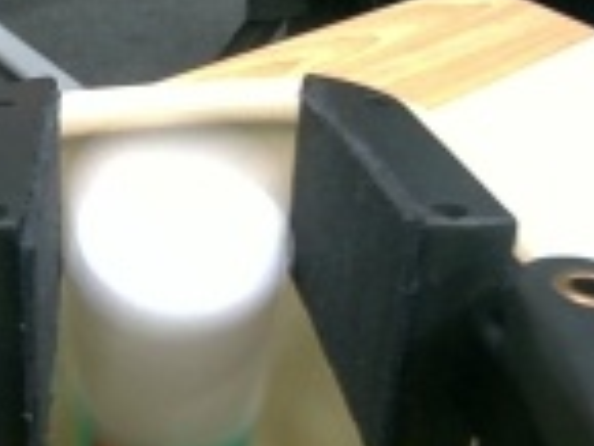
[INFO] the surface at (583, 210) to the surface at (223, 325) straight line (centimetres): 24.2
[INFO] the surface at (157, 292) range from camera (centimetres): 10.0
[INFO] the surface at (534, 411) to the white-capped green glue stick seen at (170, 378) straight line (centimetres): 4.4
